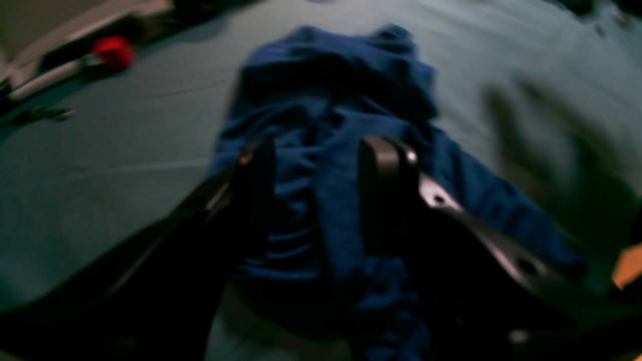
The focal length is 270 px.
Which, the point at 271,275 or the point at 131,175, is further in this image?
the point at 131,175

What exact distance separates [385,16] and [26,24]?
55.9cm

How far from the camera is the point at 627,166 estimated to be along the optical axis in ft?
0.859

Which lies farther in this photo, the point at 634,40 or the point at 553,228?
the point at 634,40

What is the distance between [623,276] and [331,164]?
24.7 centimetres

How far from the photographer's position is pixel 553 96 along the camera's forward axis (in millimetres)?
315

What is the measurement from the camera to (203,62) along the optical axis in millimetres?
377

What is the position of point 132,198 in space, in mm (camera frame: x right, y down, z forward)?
(-191, 15, 268)

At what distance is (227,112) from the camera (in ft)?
1.061

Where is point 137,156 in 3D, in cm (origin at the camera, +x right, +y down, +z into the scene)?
(-20.6, -2.9, 29.6)

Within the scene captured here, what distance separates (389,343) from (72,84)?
0.497m

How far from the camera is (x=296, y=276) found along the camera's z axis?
19.6cm

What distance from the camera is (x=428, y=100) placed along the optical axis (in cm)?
26.4

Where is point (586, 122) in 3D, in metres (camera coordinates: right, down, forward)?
(0.283, -0.067, 0.293)

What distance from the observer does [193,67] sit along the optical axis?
14.69 inches

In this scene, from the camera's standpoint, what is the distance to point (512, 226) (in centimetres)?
21.7

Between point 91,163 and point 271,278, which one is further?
point 91,163

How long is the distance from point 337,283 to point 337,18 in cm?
39.7

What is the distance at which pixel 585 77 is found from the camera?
1.079ft

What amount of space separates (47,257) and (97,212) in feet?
0.171

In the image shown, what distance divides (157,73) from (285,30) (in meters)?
0.191
